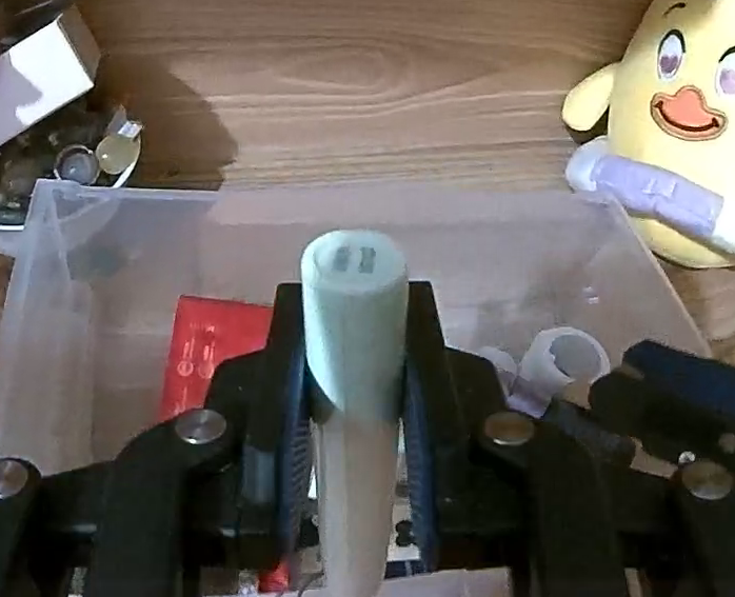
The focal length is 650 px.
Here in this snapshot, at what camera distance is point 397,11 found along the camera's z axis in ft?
1.094

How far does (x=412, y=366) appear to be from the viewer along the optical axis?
102mm

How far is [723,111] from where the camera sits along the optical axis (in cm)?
29.5

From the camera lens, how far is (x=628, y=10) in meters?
0.372

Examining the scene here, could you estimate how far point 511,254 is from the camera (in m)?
0.309

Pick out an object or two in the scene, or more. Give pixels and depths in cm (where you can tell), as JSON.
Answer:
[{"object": "yellow bunny-eared plush", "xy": [726, 102], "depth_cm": 29.3}, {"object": "clear plastic bin", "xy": [64, 302]}, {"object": "pale green tube", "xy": [352, 387], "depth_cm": 10.5}]

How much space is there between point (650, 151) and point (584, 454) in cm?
30.1

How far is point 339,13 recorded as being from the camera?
1.064ft

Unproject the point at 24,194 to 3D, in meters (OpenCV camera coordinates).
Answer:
(-0.145, -0.038, 0.245)

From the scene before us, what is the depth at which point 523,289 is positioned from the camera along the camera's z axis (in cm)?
33.3

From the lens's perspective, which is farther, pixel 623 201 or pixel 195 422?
pixel 623 201

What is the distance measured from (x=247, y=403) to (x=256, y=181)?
313 millimetres

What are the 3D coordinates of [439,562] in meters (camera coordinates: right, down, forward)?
(0.009, 0.035, 0.079)

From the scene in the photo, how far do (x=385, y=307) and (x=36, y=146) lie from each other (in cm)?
23.5

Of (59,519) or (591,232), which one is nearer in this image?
(59,519)

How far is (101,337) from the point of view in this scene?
0.278 metres

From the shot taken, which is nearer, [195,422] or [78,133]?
[195,422]

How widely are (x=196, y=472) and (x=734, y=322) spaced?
370 millimetres
